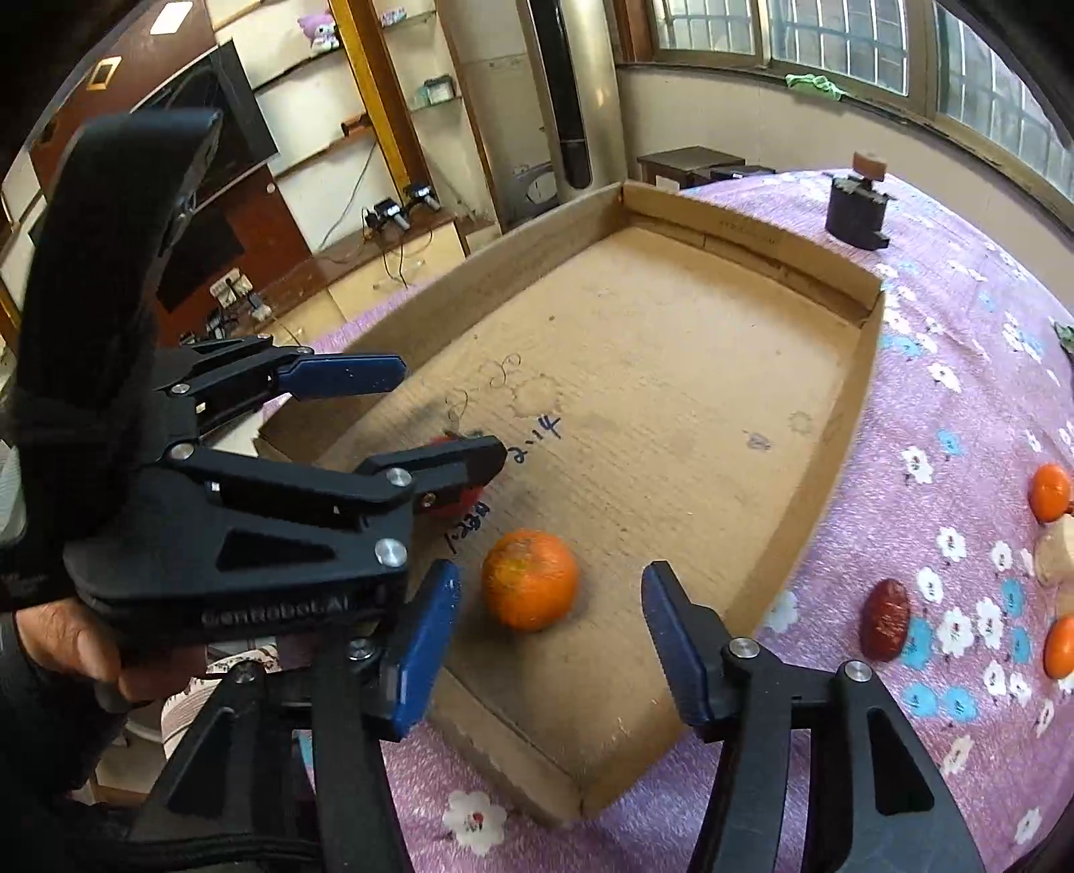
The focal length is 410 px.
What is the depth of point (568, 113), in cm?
129.3
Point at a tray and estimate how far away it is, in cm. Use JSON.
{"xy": [739, 232], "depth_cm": 22.8}
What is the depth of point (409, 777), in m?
0.111
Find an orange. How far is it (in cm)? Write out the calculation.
Position in the image: (531, 588)
Edges: (524, 632), (535, 530)
Span in pixels = √((535 − 524)² + (632 − 530)²) = 103 px
Physical span ≈ 3.3 cm
Depth = focal length × physical span / span in pixels = 410 × 3.3 / 103 = 13.1 cm
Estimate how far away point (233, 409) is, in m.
0.119
